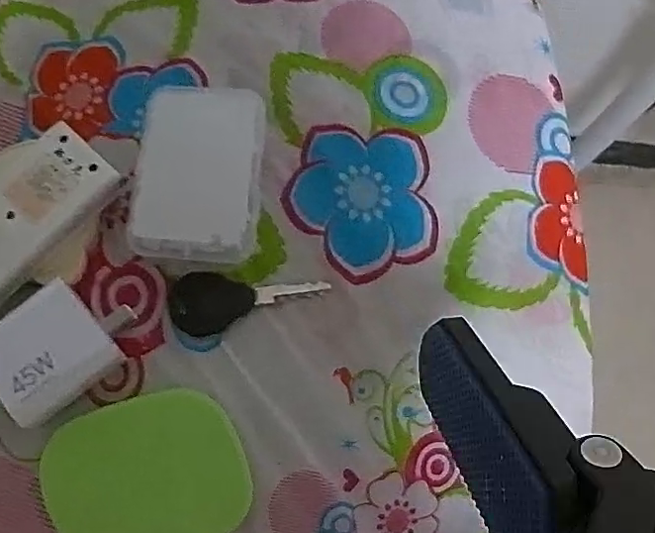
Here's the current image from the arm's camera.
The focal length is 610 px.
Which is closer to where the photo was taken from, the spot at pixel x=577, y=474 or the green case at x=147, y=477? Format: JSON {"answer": "spot at pixel x=577, y=474"}
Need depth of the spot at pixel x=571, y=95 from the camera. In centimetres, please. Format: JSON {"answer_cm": 92.6}
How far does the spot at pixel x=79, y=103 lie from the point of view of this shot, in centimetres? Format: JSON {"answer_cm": 30.4}
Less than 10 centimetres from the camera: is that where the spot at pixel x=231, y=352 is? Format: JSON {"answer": false}
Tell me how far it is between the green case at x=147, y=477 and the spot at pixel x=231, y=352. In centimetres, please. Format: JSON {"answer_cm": 6.9}
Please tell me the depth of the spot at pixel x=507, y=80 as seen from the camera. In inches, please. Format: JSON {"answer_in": 13.5}
